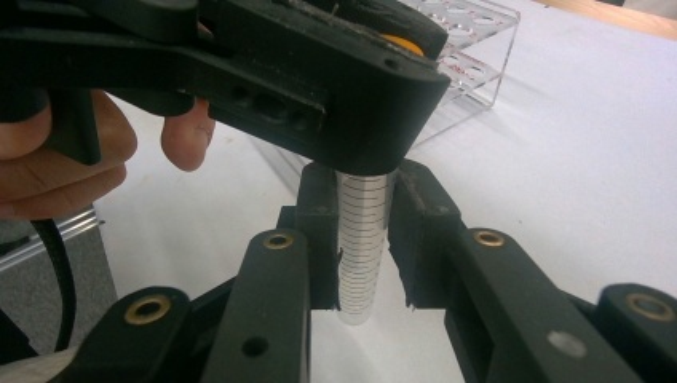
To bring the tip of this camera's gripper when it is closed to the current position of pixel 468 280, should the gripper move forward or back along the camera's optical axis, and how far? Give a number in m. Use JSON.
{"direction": "back", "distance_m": 0.046}

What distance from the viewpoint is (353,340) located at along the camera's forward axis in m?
0.17

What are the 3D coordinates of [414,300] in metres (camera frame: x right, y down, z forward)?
(0.018, 0.026, 0.082)

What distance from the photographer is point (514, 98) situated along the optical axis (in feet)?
0.94

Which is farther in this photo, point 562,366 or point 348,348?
point 348,348

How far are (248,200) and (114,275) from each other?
8.9 cm

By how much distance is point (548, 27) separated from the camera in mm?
360

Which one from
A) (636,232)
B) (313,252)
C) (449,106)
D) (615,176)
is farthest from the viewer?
(449,106)

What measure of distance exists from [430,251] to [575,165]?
208 millimetres

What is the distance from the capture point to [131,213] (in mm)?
234

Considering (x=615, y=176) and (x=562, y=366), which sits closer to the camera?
(x=562, y=366)

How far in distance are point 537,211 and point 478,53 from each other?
0.646 ft

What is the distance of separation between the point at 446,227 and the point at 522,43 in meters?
0.35

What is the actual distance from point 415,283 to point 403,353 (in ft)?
0.32

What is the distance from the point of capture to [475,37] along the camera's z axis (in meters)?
0.22

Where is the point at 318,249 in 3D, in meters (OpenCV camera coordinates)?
(-0.004, 0.013, 0.076)

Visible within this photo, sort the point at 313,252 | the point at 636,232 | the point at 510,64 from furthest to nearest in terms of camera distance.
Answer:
1. the point at 510,64
2. the point at 636,232
3. the point at 313,252

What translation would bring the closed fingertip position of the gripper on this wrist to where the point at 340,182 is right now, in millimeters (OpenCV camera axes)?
(-8, -9, -29)

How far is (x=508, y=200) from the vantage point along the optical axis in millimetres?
215

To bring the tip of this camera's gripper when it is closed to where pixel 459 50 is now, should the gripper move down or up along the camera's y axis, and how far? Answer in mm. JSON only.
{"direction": "up", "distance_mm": 96}

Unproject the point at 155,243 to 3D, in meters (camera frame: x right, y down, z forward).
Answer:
(-0.113, 0.032, 0.215)

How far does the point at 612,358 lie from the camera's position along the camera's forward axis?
0.04 m

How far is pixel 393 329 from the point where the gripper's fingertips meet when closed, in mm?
85

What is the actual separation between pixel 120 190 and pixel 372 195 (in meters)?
0.23

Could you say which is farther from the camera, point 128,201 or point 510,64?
point 510,64

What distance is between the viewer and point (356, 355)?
0.16 metres

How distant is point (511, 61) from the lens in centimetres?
32.2
